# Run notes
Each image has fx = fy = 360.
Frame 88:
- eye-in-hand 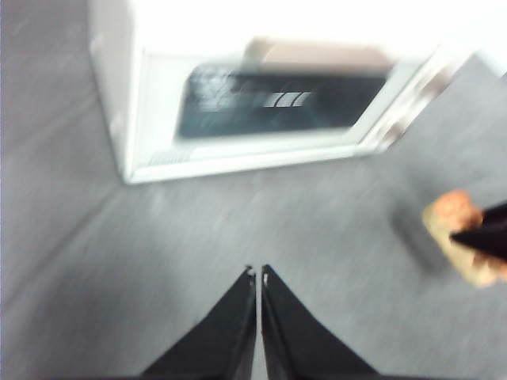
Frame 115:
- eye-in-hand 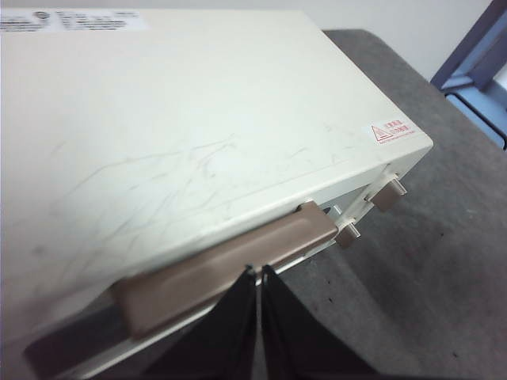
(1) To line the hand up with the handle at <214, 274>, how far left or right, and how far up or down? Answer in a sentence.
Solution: The sideways and vertical offset from the gripper's axis to the handle at <214, 274> is 2.3 centimetres to the left and 3.4 centimetres down.
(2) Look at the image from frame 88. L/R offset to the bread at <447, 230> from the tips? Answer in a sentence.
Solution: The left-right offset of the bread at <447, 230> with respect to the end effector is 20.0 centimetres to the right.
